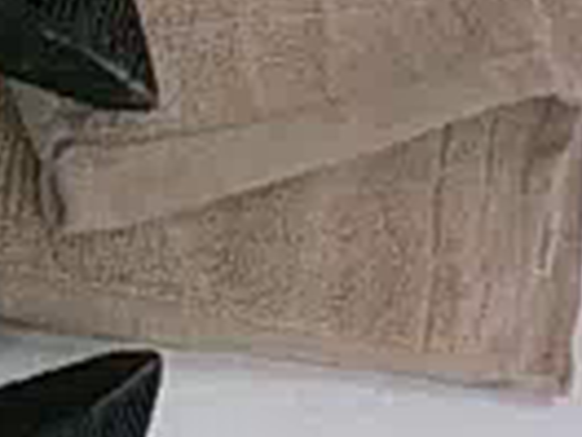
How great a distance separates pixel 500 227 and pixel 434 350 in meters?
0.057

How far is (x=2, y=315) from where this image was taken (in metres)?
0.237

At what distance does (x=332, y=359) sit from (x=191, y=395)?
42 mm

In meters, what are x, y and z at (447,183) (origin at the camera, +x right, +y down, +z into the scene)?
(0.053, -0.012, 0.322)

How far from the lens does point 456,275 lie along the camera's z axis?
0.322 metres

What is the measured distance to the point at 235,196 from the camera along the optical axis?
10.15 inches

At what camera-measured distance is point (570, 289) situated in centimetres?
39.0

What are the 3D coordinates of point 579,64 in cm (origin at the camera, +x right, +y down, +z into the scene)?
(12.2, -6.6, 39.3)

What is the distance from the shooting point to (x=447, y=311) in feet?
1.047

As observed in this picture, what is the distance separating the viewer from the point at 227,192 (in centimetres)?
25.1

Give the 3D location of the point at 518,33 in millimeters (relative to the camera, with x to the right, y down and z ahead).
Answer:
(83, -68, 341)

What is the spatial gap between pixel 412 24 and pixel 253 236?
9.6 centimetres

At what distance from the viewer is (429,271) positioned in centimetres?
31.1

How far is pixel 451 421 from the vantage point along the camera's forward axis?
350 mm

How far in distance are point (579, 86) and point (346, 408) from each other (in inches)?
6.29

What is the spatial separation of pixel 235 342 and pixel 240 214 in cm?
3.4

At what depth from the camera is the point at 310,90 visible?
0.275 meters
